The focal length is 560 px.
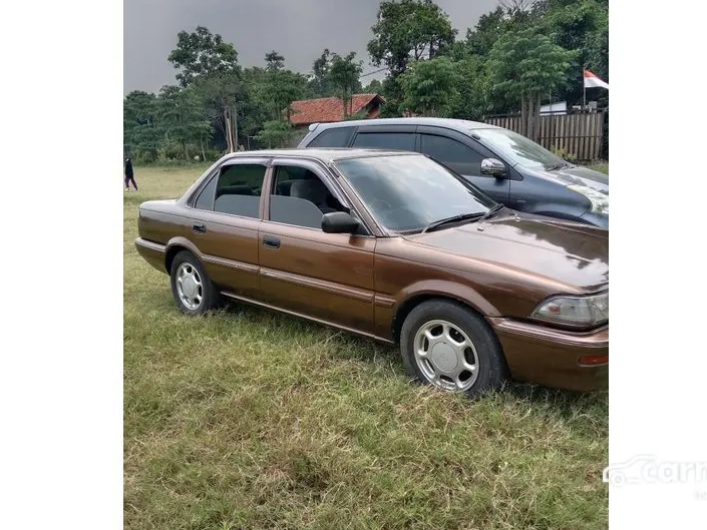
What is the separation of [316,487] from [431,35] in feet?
37.8

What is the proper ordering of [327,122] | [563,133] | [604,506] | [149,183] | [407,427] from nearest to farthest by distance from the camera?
[604,506]
[407,427]
[327,122]
[563,133]
[149,183]

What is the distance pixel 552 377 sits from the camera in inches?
105

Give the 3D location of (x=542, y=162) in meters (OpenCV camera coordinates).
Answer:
(1.90, -1.03, 5.54)

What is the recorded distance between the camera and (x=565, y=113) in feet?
41.6

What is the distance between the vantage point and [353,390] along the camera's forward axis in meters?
3.13

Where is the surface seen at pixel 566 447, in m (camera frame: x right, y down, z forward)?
(0.99, 0.85, 2.56)

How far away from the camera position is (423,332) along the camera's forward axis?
9.99 ft

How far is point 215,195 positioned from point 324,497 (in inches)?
110

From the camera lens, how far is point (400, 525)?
7.05 feet

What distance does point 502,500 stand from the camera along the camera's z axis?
2.22m

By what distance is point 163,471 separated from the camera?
102 inches

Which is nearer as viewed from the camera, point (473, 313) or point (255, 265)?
point (473, 313)

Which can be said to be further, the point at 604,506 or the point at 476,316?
the point at 476,316

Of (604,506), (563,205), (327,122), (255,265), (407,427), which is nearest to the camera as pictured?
(604,506)

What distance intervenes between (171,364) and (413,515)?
6.97 feet

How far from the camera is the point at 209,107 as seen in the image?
497 inches

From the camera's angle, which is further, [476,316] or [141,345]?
[141,345]

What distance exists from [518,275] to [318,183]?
1542 mm

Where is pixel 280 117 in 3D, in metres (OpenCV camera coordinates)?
(-1.40, -2.81, 10.62)

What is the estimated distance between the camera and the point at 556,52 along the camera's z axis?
14.9 meters

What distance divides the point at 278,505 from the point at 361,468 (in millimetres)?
385

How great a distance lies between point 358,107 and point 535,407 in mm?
8473
